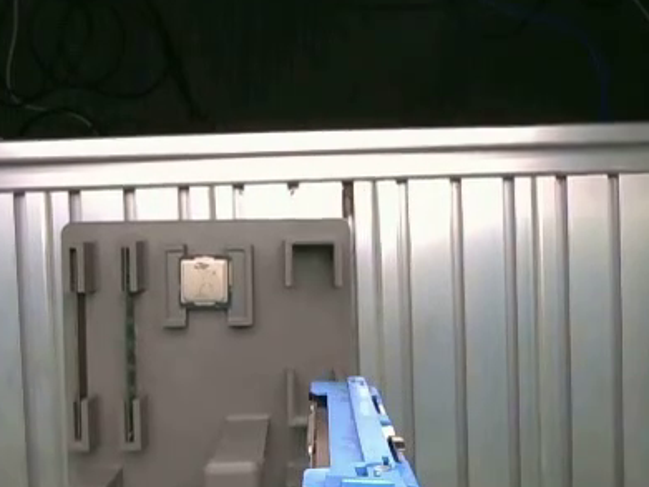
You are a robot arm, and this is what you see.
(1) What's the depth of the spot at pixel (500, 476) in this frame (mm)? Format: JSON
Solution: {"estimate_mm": 482}
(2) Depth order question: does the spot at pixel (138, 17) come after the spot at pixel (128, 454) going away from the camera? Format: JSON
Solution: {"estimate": true}
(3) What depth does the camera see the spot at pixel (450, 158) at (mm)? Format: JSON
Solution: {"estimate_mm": 488}
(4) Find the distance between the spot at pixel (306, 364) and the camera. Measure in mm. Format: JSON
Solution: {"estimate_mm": 469}
